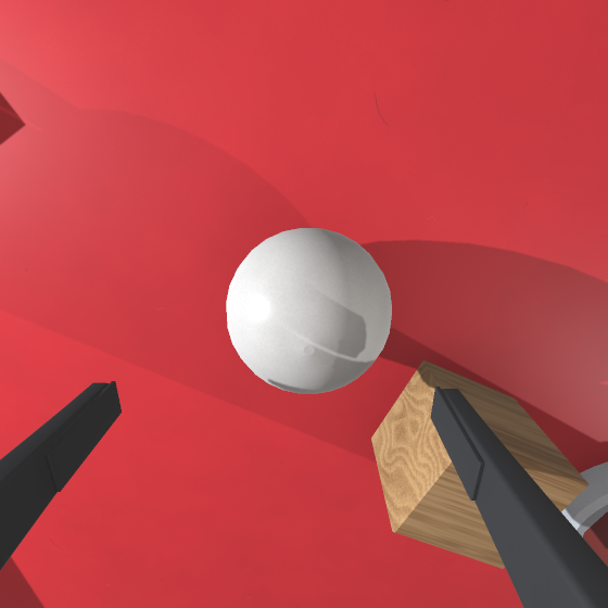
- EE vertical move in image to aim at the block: Down
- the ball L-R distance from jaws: 0.01 meters right
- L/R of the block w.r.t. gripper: Right
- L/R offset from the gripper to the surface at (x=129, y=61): 0.06 meters left
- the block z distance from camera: 0.15 meters
